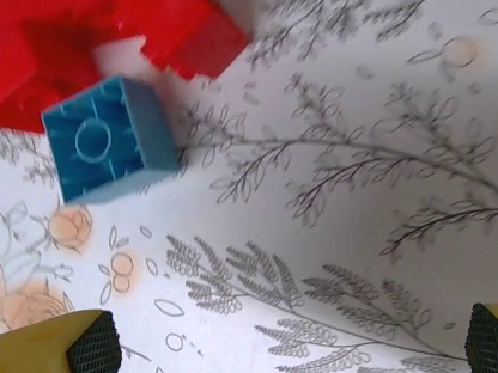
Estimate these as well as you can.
From the camera's view, a person staring at the plain red block at pixel [35, 67] hears 'look at the blue brick at pixel [111, 146]'. Which way do they turn, left or right?
Right
If you kept only the pixel columns with index below width / 2, would the blue brick at pixel [111, 146] still be visible?
Yes
Laying a cloth over one half of the frame, left or right, which half leaves the plain red block at pixel [35, 67] uncovered?
Right
